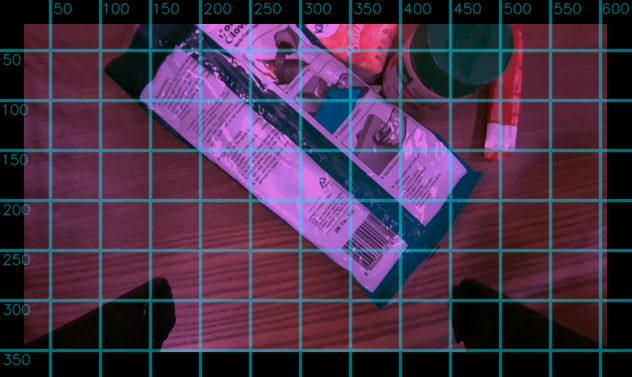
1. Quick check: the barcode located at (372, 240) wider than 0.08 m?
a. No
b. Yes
a
